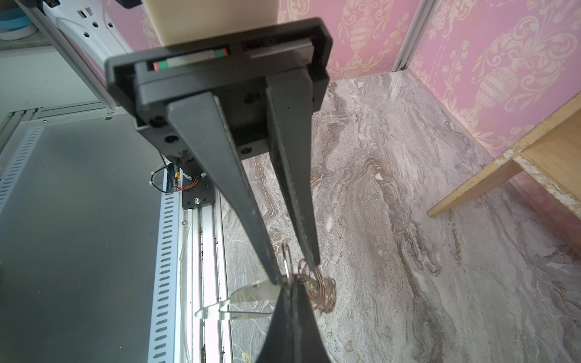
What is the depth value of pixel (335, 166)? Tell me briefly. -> 21 inches.
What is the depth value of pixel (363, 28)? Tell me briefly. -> 26 inches.
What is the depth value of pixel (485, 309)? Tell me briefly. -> 14 inches.
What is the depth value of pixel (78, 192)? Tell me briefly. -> 19 inches.
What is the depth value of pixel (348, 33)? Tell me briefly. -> 26 inches.
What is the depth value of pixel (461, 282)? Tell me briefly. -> 15 inches.
